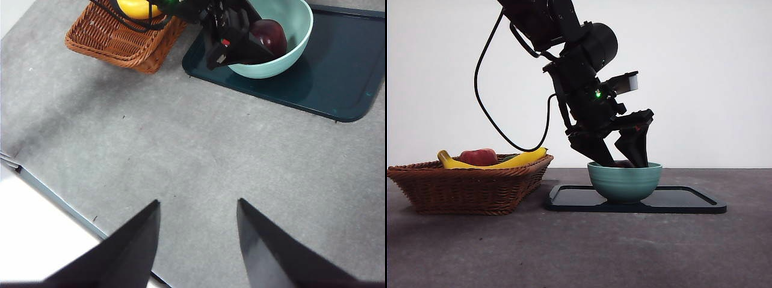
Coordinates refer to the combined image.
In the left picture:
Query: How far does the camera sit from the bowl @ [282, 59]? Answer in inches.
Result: 12.1 in
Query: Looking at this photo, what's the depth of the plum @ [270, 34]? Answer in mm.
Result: 322 mm
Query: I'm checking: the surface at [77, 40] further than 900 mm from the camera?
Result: nope
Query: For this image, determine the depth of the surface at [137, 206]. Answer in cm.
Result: 35.7 cm
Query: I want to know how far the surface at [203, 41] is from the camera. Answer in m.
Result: 0.437 m
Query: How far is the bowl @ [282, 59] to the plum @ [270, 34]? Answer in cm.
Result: 3.8 cm
